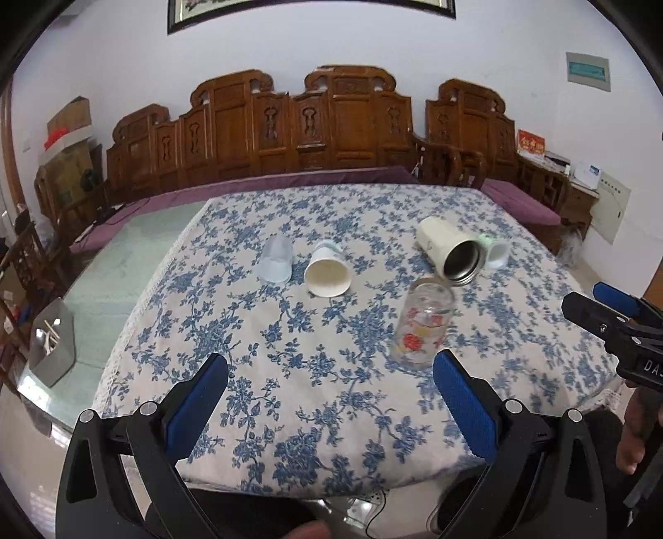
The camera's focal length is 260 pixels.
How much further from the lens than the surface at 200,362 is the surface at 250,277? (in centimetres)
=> about 14.0 centimetres
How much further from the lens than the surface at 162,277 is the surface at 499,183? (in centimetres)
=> about 78.2 centimetres
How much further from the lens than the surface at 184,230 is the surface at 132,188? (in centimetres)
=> about 67.8 centimetres
